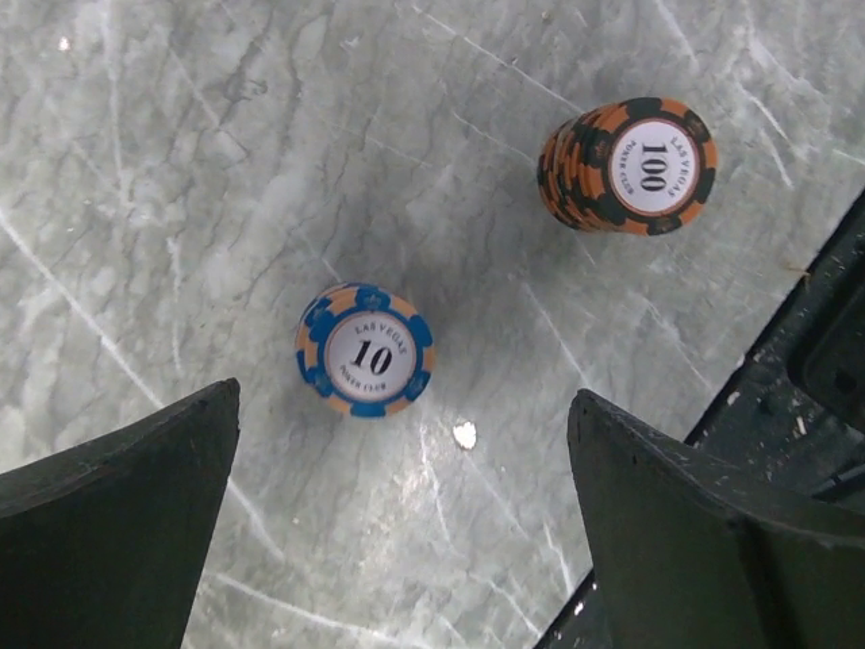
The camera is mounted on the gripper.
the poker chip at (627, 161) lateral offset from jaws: 2.5 inches to the right.
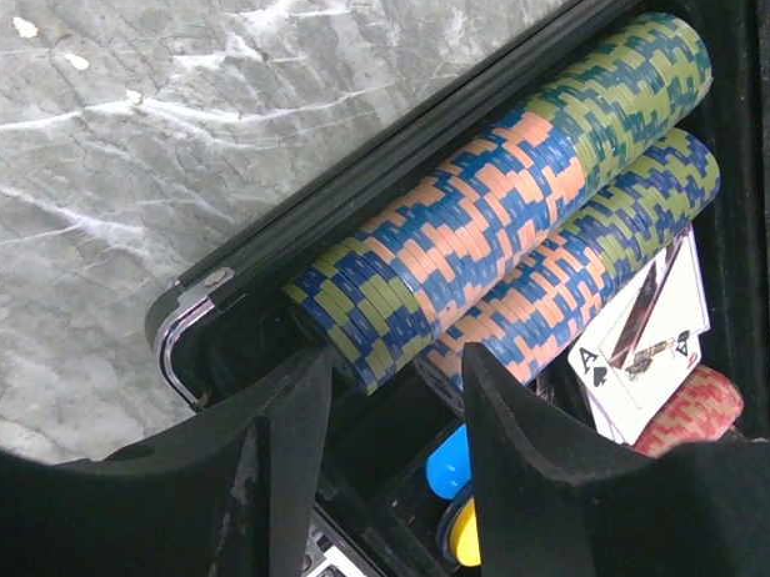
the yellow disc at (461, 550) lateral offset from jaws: 1.0 inches to the right.
